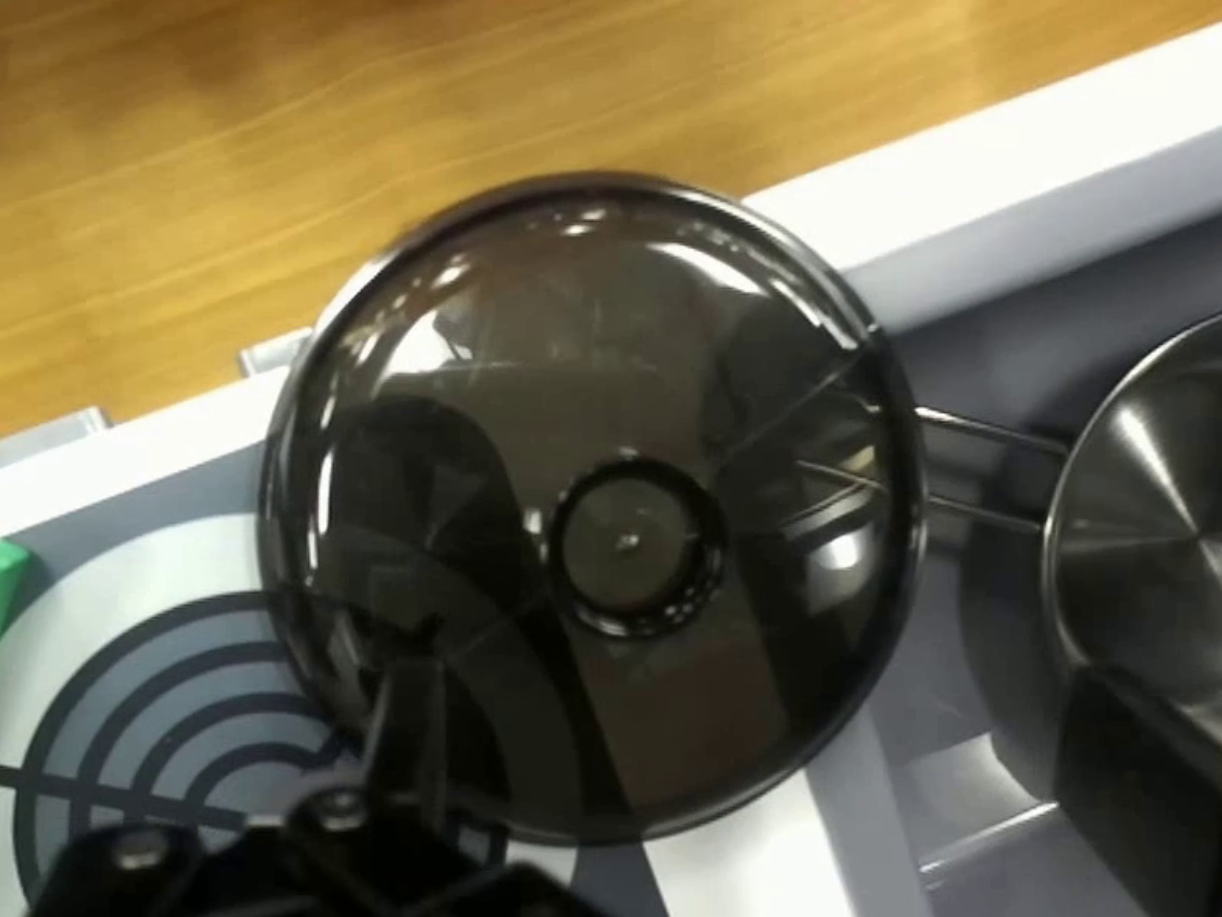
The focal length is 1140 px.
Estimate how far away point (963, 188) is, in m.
0.211
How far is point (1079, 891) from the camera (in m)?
0.296
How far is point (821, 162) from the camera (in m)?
0.738
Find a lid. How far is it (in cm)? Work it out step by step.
Position in the image: (597, 479)
Endpoints: (331, 309), (862, 695)
Size in the image = √((862 − 331)² + (695 − 309)²) = 656 px
Physical size ≈ 11.8 cm
Distance = focal length × physical size ÷ size in the image = 1140 × 11.8 ÷ 656 = 20.5 cm
